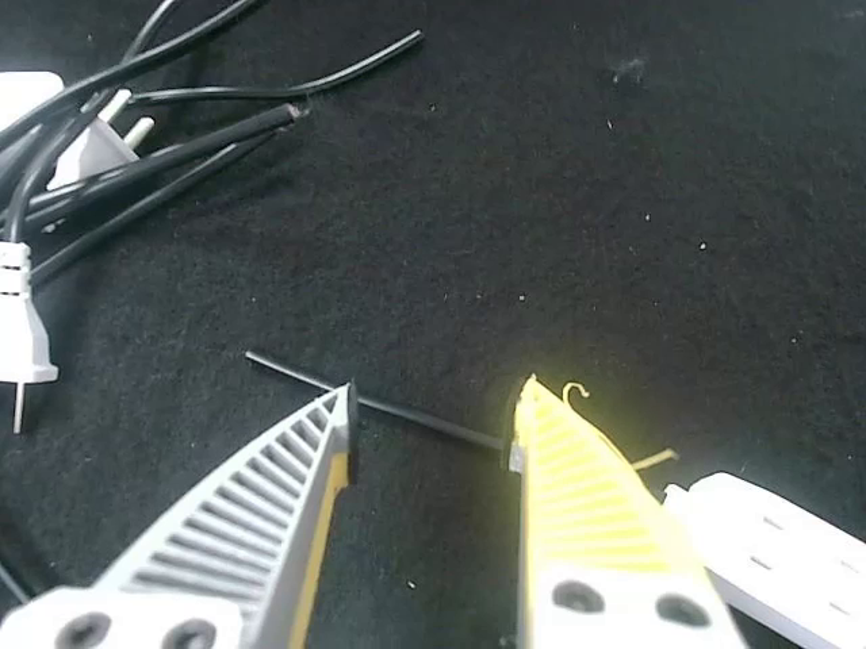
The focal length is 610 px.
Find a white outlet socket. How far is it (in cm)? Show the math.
Pixel: (774, 542)
Opposite edges: (742, 611), (798, 507)
Size in the image = sqrt((798 - 742)^2 + (611 - 507)^2) = 118 px
True size ≈ 3.2 cm
Distance = focal length * true size / size in the image = 610 * 3.2 / 118 = 16.5 cm
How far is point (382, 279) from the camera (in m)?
0.213
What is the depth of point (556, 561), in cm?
8.3
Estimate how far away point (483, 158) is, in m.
0.243
